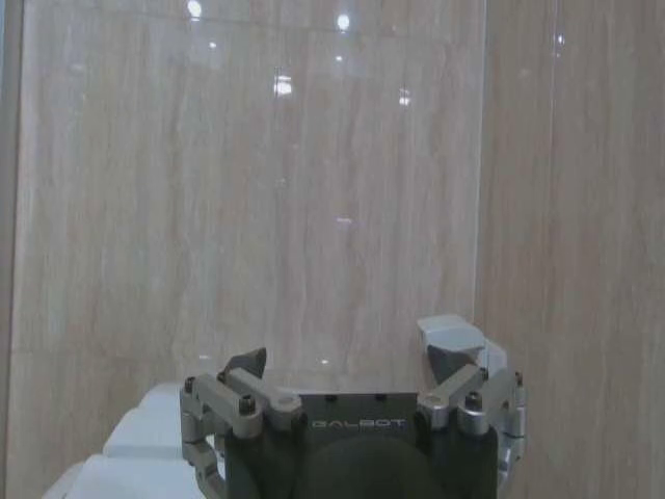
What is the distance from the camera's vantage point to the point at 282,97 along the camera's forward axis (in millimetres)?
592

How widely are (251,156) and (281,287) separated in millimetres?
178

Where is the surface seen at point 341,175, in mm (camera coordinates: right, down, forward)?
(11, -104, 595)

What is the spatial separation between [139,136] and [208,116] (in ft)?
0.389

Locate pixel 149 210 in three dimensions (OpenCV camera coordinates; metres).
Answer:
(-0.317, -0.055, 0.571)

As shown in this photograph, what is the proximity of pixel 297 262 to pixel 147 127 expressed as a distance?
0.311 m

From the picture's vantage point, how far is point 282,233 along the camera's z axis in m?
0.587

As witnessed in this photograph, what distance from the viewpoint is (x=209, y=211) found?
1.897 ft

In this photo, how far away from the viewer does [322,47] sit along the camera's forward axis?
1.966 feet

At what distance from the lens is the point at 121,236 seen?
569mm

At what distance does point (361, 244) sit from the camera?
0.593 m

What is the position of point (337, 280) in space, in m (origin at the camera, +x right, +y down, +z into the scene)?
(0.003, 0.035, 0.592)

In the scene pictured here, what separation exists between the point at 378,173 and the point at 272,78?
0.224m

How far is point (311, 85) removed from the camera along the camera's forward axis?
0.595 meters

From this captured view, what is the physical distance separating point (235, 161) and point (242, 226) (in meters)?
0.085

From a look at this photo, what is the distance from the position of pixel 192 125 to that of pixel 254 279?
225 mm

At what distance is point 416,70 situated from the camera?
0.614 meters

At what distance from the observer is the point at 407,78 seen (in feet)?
2.010
